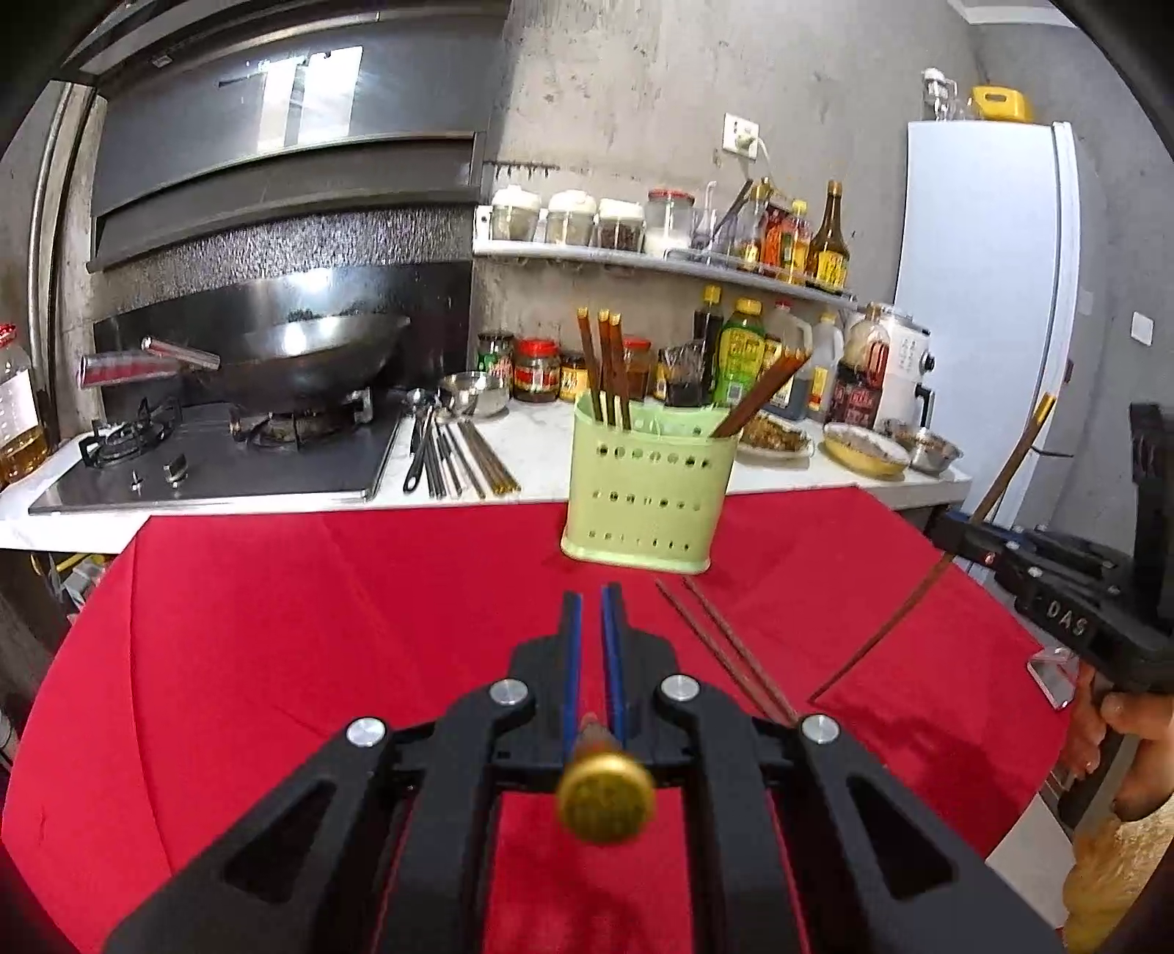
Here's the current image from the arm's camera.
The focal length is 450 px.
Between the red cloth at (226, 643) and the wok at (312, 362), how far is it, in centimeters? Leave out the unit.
33.7
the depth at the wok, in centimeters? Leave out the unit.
44.9
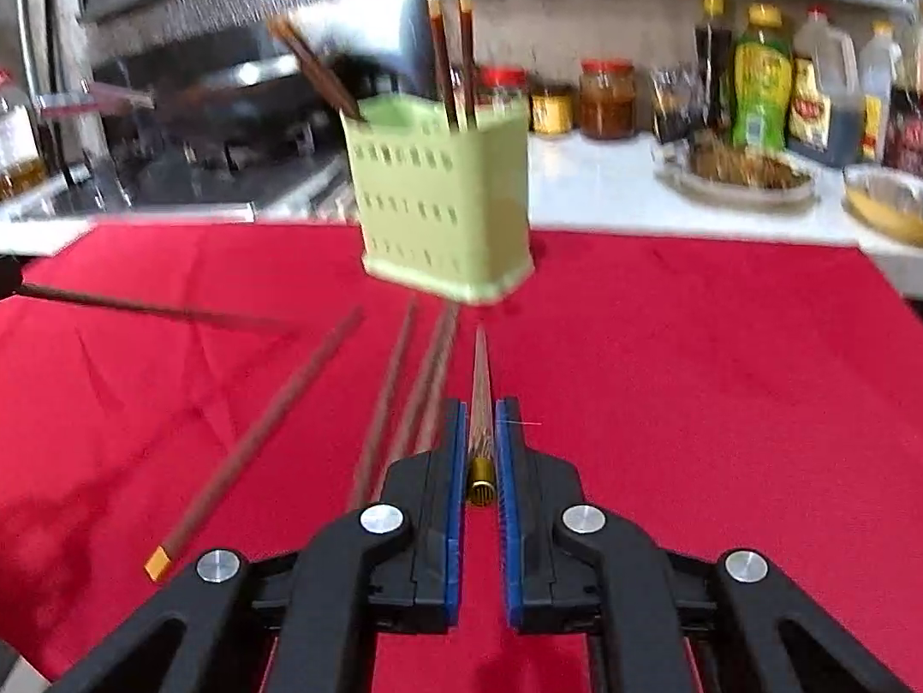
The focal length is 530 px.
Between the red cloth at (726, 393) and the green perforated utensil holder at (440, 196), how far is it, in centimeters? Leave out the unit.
23.8
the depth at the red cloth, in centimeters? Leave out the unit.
29.2
